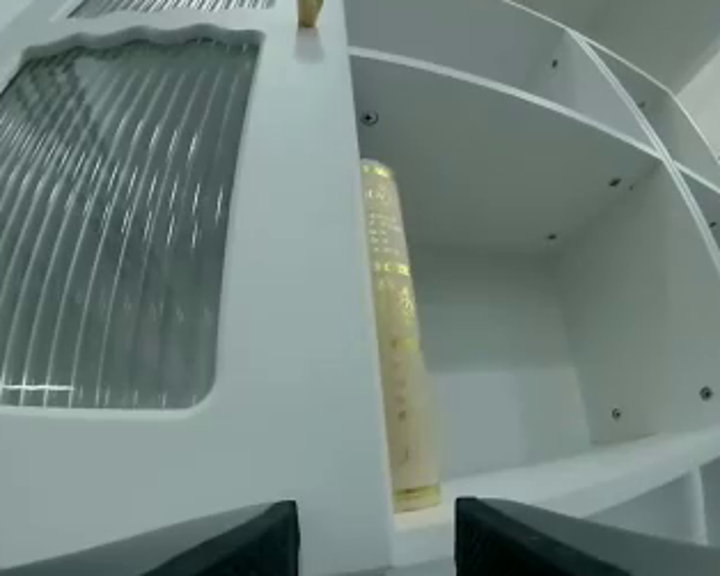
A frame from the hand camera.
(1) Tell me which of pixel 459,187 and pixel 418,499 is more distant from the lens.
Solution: Pixel 459,187 is farther.
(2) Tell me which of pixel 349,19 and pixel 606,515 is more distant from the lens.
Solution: Pixel 349,19 is farther.
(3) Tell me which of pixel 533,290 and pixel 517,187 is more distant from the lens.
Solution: Pixel 533,290 is farther.
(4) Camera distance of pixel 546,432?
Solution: About 15.9 inches.
